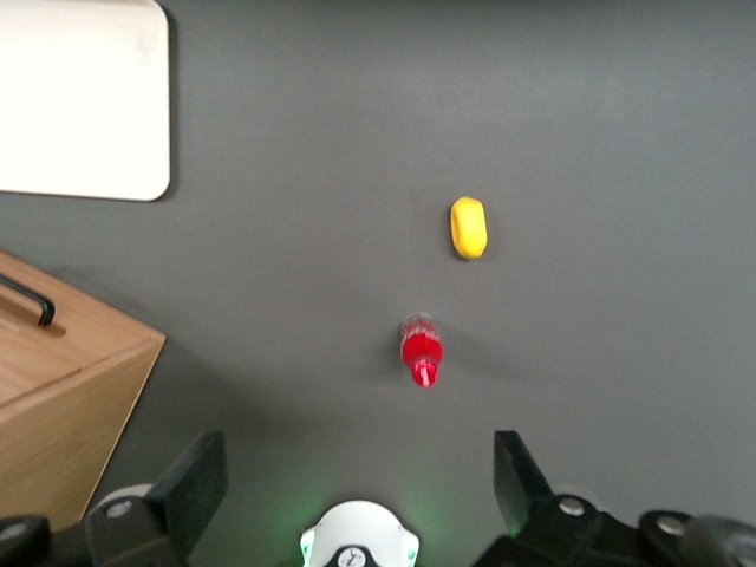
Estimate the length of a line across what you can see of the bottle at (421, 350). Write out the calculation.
Actual size ≈ 5.0 cm
Edge pixels: (401, 350), (442, 350)
Size in the image = 442 − 401 = 41 px
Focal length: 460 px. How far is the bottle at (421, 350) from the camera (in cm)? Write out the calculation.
Distance = focal length × actual size / size in the image = 460 × 5.0 / 41 = 56.1 cm
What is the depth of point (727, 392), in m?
0.684
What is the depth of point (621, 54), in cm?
61.0
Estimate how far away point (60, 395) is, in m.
0.466
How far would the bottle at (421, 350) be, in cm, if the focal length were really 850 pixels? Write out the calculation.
Distance = focal length × actual size / size in the image = 850 × 5.0 / 41 = 103.7 cm
